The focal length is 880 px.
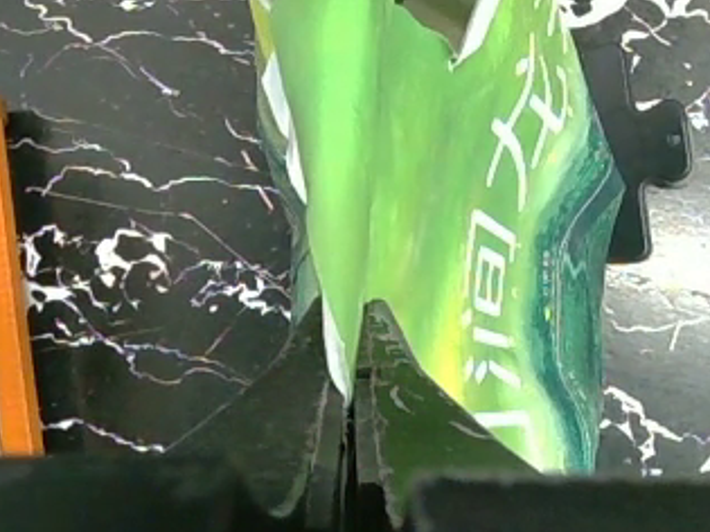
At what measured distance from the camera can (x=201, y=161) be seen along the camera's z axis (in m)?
0.453

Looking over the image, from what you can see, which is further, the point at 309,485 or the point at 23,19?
the point at 23,19

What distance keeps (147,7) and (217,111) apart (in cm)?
7.3

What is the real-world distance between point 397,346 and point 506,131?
115 mm

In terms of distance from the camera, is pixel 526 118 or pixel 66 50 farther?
pixel 66 50

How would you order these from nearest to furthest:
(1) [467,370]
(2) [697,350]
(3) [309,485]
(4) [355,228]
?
(3) [309,485], (4) [355,228], (1) [467,370], (2) [697,350]

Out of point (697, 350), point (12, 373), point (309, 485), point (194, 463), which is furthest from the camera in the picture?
point (12, 373)

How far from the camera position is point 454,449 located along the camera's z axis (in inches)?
3.36

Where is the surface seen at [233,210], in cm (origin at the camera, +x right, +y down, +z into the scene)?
(-6.2, -2.8, 44.6)

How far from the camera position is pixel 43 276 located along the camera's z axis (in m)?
0.470

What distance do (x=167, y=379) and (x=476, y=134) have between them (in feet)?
0.951

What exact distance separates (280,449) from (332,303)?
3.8cm

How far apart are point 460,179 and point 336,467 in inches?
4.74

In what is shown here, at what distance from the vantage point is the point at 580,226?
300 mm

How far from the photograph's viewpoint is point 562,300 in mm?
291

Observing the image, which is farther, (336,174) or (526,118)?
(526,118)

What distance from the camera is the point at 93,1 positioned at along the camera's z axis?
47.4cm

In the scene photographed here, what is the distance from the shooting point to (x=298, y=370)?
109 mm

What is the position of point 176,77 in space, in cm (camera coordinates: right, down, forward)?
(-9.4, -10.0, 45.9)

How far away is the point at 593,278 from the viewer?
34.0cm

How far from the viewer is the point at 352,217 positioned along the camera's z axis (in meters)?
0.123

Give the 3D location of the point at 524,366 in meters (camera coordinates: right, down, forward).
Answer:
(0.048, 0.028, 0.250)

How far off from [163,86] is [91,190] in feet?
0.221
